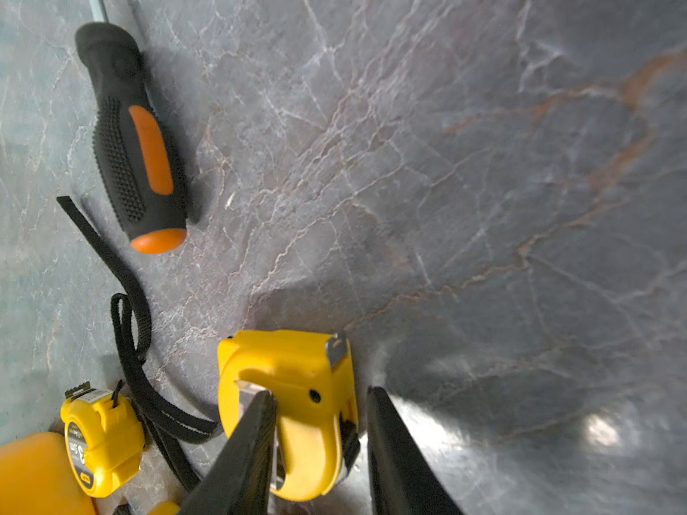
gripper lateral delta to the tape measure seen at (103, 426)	Left by 13.4 cm
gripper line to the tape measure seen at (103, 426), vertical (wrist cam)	Down by 8.3 cm
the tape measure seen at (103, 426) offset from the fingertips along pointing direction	5.0 cm
